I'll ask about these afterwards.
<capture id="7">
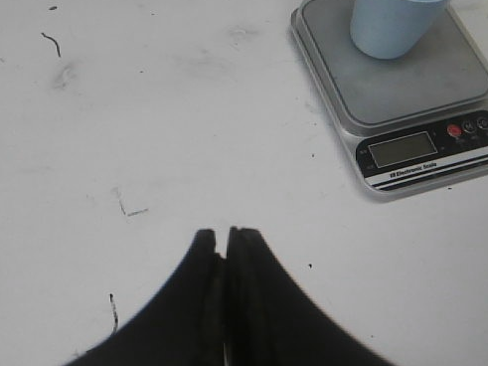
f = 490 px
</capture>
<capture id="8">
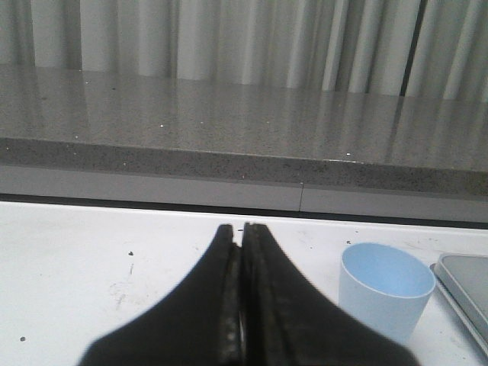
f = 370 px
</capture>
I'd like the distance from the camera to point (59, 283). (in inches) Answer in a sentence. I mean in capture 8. Point (59, 283) is at a depth of 15.3 inches.
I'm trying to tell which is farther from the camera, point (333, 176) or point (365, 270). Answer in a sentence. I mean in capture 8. Comparing point (333, 176) with point (365, 270), the object at greater depth is point (333, 176).
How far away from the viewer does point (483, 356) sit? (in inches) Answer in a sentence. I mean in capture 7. The image puts point (483, 356) at a depth of 14.4 inches.
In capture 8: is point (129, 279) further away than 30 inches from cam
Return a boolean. False
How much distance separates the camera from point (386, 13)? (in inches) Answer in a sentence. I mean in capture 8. Point (386, 13) has a depth from the camera of 42.5 inches.
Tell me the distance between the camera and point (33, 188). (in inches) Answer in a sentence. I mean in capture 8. The camera's distance to point (33, 188) comes out to 21.4 inches.
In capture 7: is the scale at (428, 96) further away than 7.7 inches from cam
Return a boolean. True
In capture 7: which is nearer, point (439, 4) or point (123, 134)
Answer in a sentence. In the comparison between point (439, 4) and point (123, 134), the closer to the camera is point (439, 4).
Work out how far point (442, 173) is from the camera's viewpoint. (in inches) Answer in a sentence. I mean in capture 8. The distance from the camera to point (442, 173) is 20.9 inches.
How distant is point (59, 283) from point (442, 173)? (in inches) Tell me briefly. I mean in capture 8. Straight-line distance, point (442, 173) to point (59, 283): 19.8 inches.
